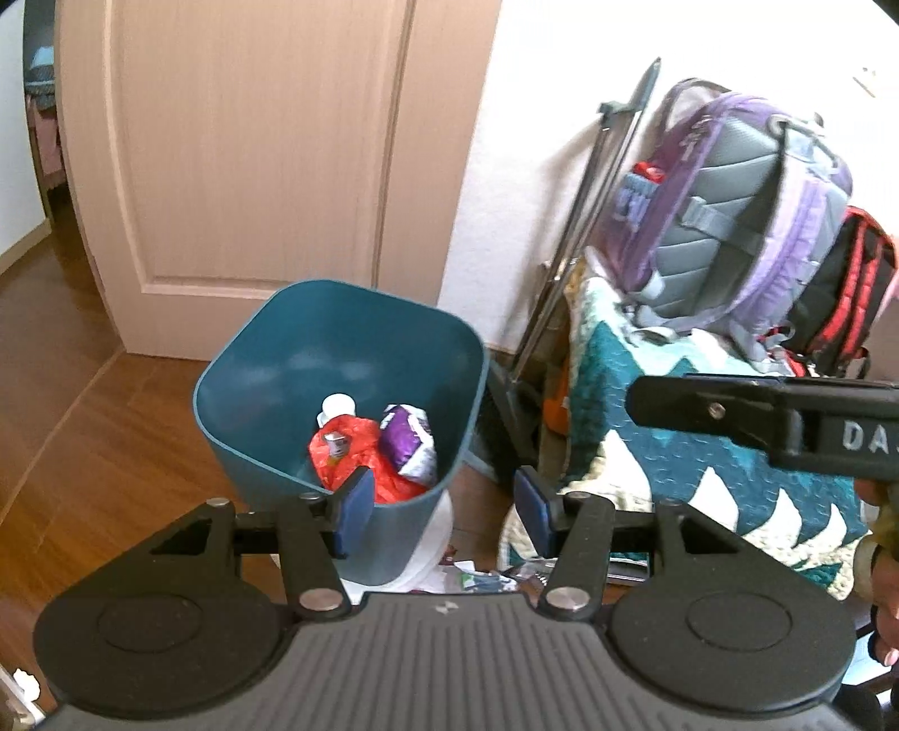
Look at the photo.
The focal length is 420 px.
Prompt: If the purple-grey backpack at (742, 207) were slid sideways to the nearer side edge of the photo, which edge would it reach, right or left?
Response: Right.

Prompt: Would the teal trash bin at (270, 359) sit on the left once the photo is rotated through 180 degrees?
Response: No.

